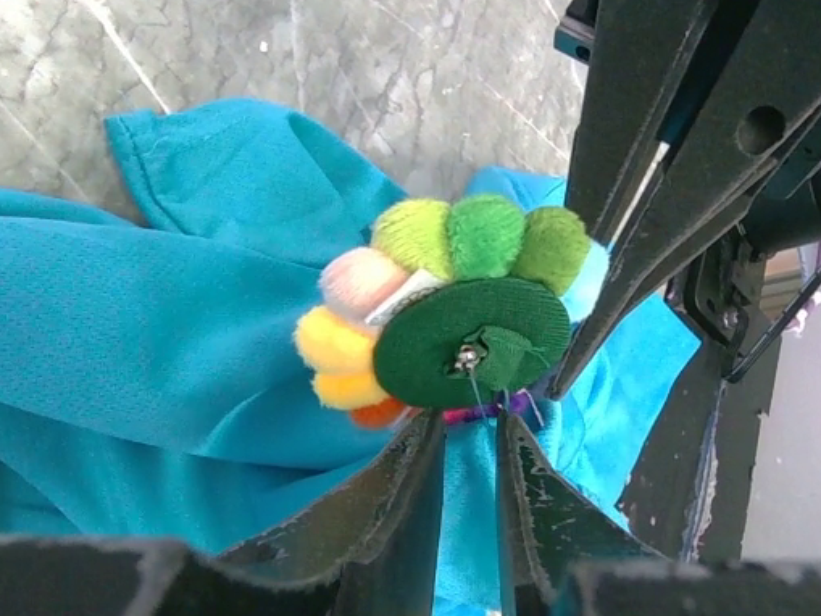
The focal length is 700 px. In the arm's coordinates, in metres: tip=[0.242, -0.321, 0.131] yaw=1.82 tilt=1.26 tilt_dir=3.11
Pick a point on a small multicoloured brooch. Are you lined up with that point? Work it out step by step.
Small multicoloured brooch: at (436, 331)
Going straight down, the gripper lands at: (320, 451)
Error right in the picture ≈ -0.017 m (measured in the arm's xy plane; from this camera angle, the point appears right of the landing spot)
Error up in the picture ≈ 0.016 m
Picture right, in the arm's axes = (cos(yaw), sin(yaw)) = (cos(1.82), sin(1.82)) = (-0.247, 0.969)
Picture up, in the arm's axes = (-sin(yaw), cos(yaw)) = (-0.969, -0.247)
Move = error right * picture right + error up * picture up = -0.017 * (-0.247, 0.969) + 0.016 * (-0.969, -0.247) = (-0.011, -0.020) m
Target = tip + move = (0.242, -0.321) + (-0.011, -0.020) = (0.231, -0.341) m
Length of the move = sqrt((-0.011)^2 + (-0.020)^2) = 0.023 m
Lined up (within 0.02 m)? 0.023 >= 0.02, so no
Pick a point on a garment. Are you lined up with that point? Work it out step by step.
Garment: at (65, 392)
Going straight down, the gripper lands at: (320, 451)
Error right in the picture ≈ -0.065 m
Error up in the picture ≈ 0.007 m
Picture right, in the arm's axes = (cos(yaw), sin(yaw)) = (cos(1.82), sin(1.82)) = (-0.247, 0.969)
Picture up, in the arm's axes = (-sin(yaw), cos(yaw)) = (-0.969, -0.247)
Move = error right * picture right + error up * picture up = -0.065 * (-0.247, 0.969) + 0.007 * (-0.969, -0.247) = (0.009, -0.065) m
Target = tip + move = (0.242, -0.321) + (0.009, -0.065) = (0.251, -0.386) m
Length of the move = sqrt(0.009^2 + (-0.065)^2) = 0.066 m
Lined up (within 0.02 m)? 0.066 >= 0.02, so no
